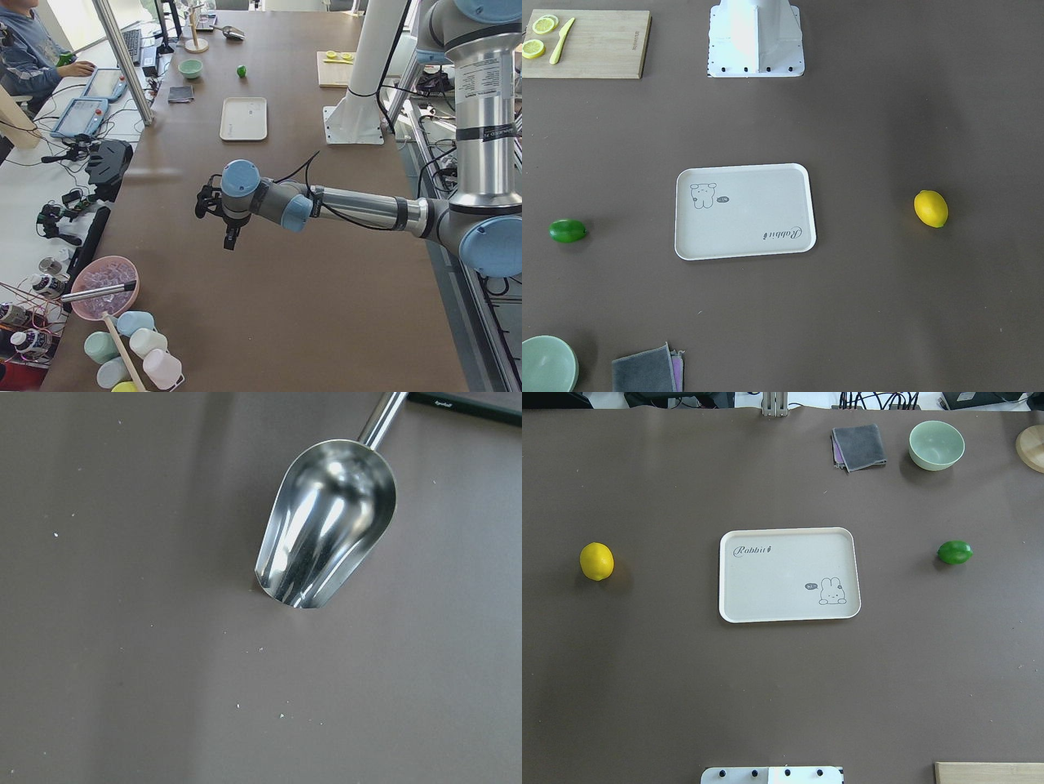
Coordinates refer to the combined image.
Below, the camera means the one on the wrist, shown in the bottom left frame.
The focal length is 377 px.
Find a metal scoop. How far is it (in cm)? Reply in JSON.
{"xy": [326, 523], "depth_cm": 33.2}
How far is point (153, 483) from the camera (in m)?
0.350
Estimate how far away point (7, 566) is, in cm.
33.9
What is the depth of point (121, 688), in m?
0.340
